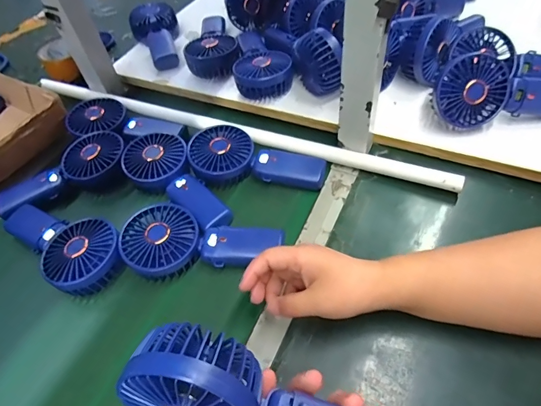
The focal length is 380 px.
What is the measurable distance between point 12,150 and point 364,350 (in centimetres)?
51.8

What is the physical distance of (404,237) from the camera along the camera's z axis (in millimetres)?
452

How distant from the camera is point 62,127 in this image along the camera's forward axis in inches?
21.69

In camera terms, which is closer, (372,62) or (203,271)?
(372,62)

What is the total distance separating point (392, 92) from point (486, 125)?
12.8 centimetres

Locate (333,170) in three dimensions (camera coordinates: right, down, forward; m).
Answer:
(0.084, -0.044, 0.506)

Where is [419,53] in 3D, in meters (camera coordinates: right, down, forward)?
(0.201, -0.203, 0.516)

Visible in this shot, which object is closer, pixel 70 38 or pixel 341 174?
pixel 341 174

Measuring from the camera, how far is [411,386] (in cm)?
33.7

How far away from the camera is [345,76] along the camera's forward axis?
415mm

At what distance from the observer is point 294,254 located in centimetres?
34.5

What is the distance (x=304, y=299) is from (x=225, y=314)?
128mm

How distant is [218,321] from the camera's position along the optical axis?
1.396ft

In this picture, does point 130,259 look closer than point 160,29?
Yes

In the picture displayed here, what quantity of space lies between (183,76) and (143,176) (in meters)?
0.22

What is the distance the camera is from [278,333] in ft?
1.25

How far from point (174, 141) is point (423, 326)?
1.246 feet

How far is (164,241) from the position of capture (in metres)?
0.42

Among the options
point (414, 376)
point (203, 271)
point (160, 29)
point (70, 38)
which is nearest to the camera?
point (414, 376)

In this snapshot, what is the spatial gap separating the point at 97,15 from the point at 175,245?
738mm

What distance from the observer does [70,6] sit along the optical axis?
1.775 feet

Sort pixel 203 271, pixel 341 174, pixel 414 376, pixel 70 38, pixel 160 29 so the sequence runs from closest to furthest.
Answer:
1. pixel 414 376
2. pixel 203 271
3. pixel 341 174
4. pixel 70 38
5. pixel 160 29

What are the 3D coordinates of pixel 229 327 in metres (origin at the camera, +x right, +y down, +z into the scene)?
(-0.045, 0.138, 0.425)
